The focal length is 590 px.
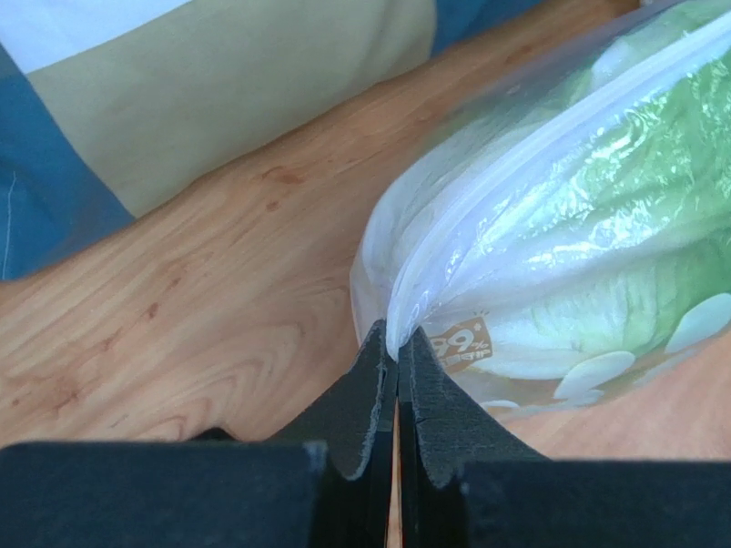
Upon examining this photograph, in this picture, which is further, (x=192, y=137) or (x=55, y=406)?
(x=55, y=406)

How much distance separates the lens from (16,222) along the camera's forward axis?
1.122 ft

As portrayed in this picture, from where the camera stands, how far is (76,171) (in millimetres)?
285

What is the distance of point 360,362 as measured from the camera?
114 mm

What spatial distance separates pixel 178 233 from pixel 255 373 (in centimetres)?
10.0

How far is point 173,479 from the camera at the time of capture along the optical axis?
0.108 ft

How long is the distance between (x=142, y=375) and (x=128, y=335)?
1.01 inches

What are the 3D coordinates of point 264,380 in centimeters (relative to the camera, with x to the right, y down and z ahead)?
(-5.9, 6.2, 35.4)

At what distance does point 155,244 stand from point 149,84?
0.130 m

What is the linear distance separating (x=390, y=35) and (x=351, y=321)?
0.164 m

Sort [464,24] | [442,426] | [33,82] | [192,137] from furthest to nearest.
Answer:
[464,24], [192,137], [33,82], [442,426]

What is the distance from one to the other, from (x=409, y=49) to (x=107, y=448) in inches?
12.90

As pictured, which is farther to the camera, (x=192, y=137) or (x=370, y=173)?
(x=370, y=173)

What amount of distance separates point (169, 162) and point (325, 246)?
105 mm

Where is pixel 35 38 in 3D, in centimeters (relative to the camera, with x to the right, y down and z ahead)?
(-13.0, -9.3, 23.7)

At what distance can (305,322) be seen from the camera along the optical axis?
360 mm

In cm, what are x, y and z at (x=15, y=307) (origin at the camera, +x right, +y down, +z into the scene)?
(-20.9, 2.0, 36.6)

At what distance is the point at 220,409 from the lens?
350mm

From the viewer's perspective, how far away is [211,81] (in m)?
0.278

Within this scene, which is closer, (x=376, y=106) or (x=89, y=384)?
(x=89, y=384)

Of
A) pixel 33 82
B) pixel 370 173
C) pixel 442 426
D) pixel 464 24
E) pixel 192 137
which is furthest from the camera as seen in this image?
pixel 370 173

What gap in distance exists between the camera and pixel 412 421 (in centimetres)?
8.7

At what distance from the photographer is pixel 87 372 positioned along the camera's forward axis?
0.357 meters
